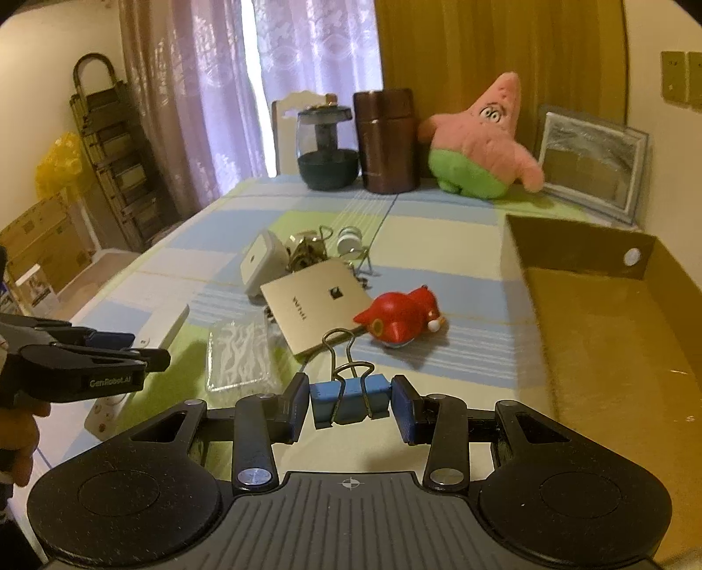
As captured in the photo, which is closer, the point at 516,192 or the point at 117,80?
the point at 516,192

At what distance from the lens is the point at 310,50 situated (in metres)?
1.176

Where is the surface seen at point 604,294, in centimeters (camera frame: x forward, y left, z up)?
(28.2, -28.3, 0.9)

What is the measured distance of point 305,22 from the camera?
1.084m

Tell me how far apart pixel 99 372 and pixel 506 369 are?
0.279 metres

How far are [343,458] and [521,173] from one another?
49.1 centimetres

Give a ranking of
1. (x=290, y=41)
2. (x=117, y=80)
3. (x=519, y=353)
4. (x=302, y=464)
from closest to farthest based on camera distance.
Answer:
(x=302, y=464) < (x=519, y=353) < (x=290, y=41) < (x=117, y=80)

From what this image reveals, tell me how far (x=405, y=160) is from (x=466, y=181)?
0.116 m

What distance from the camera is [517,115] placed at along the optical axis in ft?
1.477

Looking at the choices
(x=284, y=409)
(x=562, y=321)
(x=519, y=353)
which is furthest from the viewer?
(x=562, y=321)

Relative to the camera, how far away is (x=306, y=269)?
32.5cm

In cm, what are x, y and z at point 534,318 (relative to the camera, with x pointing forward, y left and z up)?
(18.6, -11.8, -1.0)

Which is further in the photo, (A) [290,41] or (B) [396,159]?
(A) [290,41]

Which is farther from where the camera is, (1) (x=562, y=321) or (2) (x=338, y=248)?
(2) (x=338, y=248)

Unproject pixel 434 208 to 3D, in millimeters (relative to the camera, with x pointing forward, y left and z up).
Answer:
(495, -135, 149)

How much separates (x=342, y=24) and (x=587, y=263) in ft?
4.792

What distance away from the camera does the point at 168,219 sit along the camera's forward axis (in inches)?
80.63

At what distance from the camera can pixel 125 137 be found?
5.214ft

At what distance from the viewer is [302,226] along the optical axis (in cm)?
49.2

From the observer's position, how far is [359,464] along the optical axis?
7.60 inches

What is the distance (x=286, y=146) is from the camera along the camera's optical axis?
133.0cm

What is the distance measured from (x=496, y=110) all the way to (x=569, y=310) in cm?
37.7

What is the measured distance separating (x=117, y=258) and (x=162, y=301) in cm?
115.6
